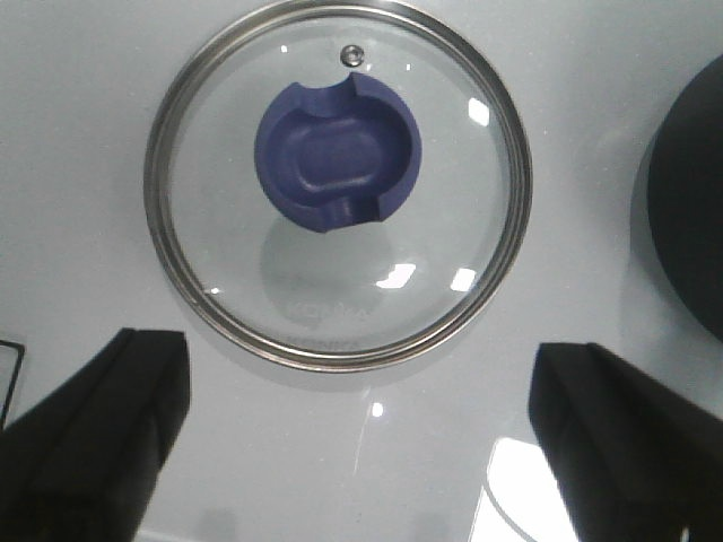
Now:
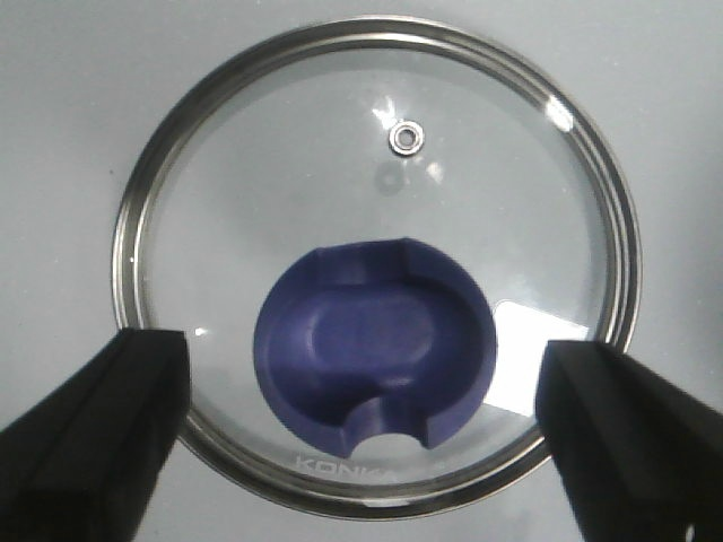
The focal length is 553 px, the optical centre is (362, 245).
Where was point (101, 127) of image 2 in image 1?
[143, 83]
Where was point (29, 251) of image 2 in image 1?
[82, 175]
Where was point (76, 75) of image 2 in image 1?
[128, 50]
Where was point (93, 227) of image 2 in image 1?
[132, 154]
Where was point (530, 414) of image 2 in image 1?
[474, 280]
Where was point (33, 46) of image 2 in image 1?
[100, 34]
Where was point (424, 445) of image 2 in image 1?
[380, 218]
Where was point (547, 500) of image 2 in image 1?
[500, 357]
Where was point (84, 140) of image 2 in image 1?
[130, 93]
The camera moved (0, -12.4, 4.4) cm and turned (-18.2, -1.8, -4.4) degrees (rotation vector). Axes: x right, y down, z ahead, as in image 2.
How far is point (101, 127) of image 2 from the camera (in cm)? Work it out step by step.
Same point in image 1: (143, 83)
Lens distortion: small
Without the rotation = (143, 83) rotated by (18.2, 1.8, 4.4) degrees = (150, -151)
Shift in y = -151 − 127 = -278 px
Pixels from centre = -151 − 245 = -396 px
Depth = (focal length × move down − pixels from centre × move ahead) / shift = (553 × (-12.4) − (-396) × 4.4) / (-278) = (-6857.2 − (-1742.4)) / (-278) = -5114.8 / (-278) = 18.4 cm
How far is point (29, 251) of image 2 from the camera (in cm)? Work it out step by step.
Same point in image 1: (82, 175)
Lens distortion: small
Without the rotation = (82, 175) rotated by (18.2, 1.8, 4.4) degrees = (90, -39)
Shift in y = -39 − 251 = -290 px
Pixels from centre = -39 − 245 = -284 px
Depth = (focal length × move down − pixels from centre × move ahead) / shift = (553 × (-12.4) − (-284) × 4.4) / (-290) = (-6857.2 − (-1249.6)) / (-290) = -5607.6 / (-290) = 19.3 cm
